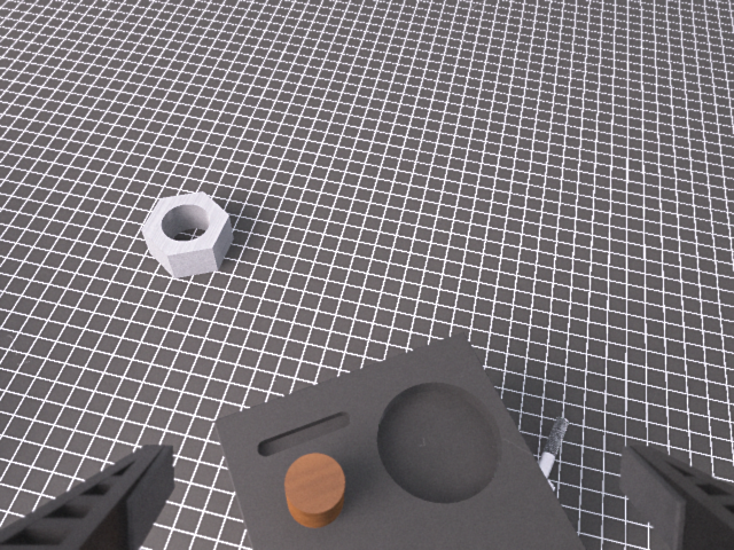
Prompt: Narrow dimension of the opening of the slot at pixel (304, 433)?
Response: 0.5 cm.

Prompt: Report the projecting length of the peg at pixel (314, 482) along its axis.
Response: 1.5 cm.

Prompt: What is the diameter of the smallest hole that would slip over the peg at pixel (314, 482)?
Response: 1.6 cm.

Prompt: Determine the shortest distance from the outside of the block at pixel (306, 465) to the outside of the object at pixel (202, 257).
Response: 9.0 cm.

